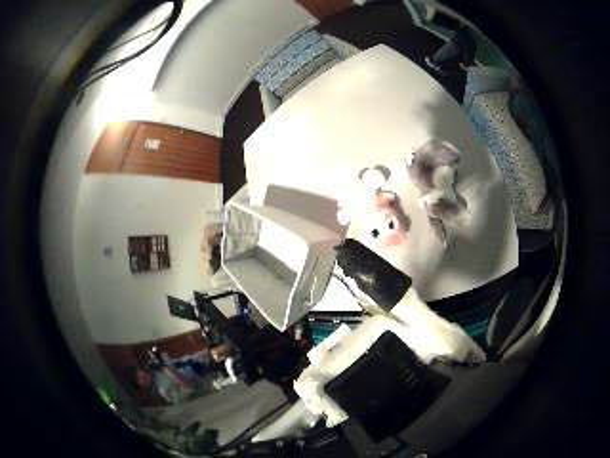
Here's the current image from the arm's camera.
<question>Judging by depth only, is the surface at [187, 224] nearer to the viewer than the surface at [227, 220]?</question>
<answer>nope</answer>
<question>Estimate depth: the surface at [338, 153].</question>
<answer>37.6 cm</answer>
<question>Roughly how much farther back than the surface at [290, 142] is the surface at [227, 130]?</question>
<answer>238.4 cm</answer>
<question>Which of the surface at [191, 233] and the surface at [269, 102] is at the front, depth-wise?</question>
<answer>the surface at [269, 102]</answer>
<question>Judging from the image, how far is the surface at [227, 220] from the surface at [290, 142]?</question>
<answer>35.6 cm</answer>
